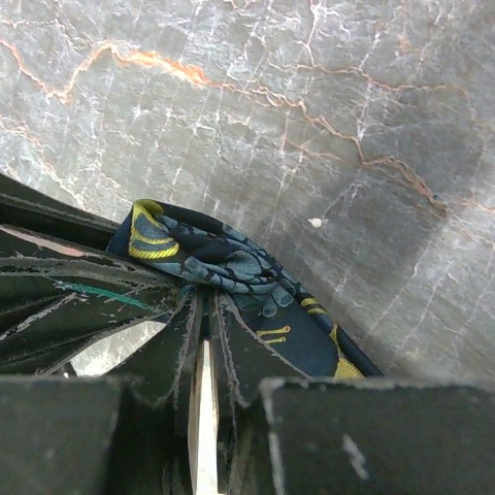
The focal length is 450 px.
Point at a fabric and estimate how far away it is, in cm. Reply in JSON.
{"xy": [168, 236], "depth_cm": 12.9}
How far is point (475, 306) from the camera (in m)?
0.127
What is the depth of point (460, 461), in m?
0.031
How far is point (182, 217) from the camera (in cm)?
14.6
